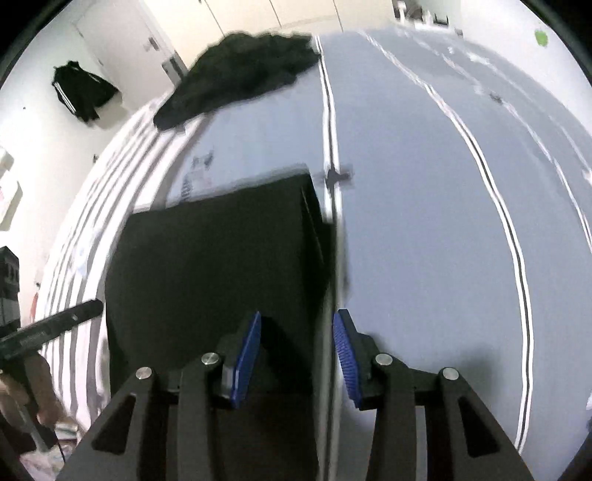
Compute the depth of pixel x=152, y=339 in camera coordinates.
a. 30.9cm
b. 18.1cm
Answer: b
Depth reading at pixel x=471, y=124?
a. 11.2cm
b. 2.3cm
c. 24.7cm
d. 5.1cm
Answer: c
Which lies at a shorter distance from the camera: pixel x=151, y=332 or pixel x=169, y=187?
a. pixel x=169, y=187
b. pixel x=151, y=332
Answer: b
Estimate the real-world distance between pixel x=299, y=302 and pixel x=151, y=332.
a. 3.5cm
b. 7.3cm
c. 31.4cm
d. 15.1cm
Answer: d
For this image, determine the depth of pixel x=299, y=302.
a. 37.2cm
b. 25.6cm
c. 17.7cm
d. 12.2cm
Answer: c
